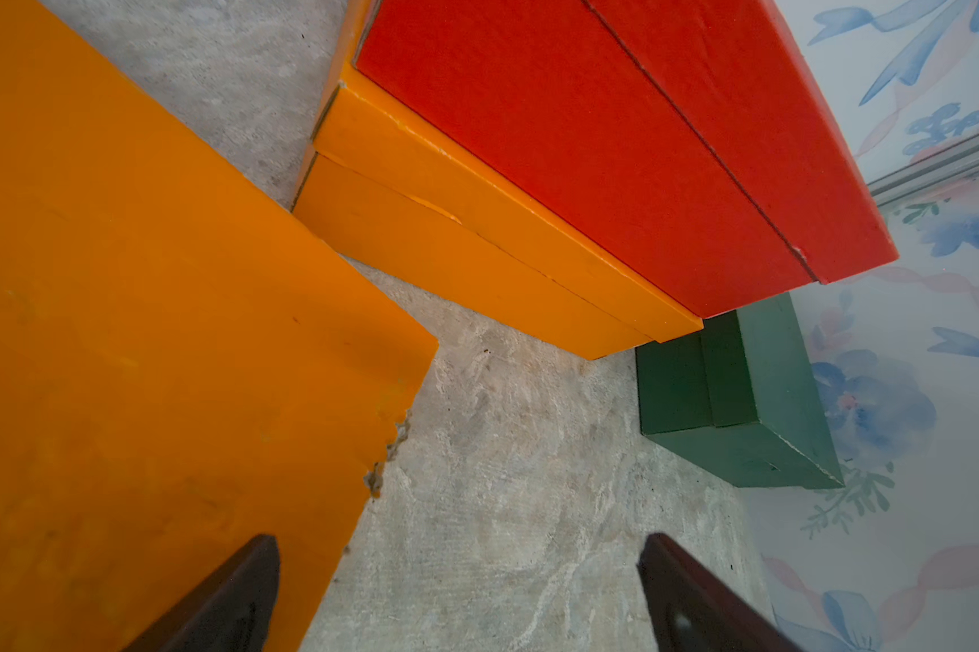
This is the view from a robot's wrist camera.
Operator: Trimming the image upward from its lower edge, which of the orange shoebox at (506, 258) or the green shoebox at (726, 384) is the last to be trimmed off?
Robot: the orange shoebox
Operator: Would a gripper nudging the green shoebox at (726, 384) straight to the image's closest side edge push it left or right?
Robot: right
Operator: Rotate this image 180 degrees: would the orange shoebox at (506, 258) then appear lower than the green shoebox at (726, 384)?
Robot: yes
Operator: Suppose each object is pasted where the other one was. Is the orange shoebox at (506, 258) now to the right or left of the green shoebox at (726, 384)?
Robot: right
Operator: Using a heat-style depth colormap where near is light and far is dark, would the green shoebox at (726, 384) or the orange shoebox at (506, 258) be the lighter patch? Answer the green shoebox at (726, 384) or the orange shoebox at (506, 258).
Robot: the orange shoebox
